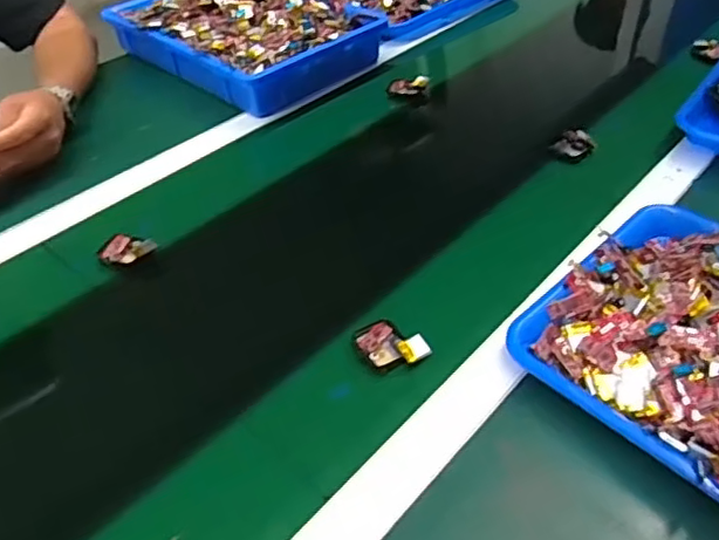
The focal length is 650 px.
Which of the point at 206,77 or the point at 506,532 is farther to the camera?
the point at 206,77

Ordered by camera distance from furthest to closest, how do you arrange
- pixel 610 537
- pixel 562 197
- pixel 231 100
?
pixel 231 100 > pixel 562 197 > pixel 610 537

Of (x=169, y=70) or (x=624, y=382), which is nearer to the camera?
(x=624, y=382)

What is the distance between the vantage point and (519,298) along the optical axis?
21.65 inches

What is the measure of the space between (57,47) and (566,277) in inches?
27.73

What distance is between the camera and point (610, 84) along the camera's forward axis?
4.768ft

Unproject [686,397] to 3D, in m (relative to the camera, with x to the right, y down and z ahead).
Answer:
(0.215, 0.083, 0.435)

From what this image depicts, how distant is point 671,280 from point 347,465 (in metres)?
0.279

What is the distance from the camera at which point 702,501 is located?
0.407 meters

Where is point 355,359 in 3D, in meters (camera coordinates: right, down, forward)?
(-0.003, 0.068, 0.519)

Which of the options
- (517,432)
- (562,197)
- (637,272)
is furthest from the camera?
(562,197)

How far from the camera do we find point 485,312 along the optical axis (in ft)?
1.807

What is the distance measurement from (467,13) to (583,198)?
47.5 cm

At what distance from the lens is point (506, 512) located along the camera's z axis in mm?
423

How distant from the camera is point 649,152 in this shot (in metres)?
0.695

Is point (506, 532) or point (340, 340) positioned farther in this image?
point (340, 340)

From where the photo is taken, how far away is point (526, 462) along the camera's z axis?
17.53 inches

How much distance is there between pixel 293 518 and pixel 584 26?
1862 millimetres

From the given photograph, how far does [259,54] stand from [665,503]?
0.645 metres

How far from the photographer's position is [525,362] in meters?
0.481

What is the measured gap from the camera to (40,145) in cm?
70.3

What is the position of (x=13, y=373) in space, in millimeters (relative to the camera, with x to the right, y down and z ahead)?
(-470, 137, 916)

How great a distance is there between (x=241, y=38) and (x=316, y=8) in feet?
0.382
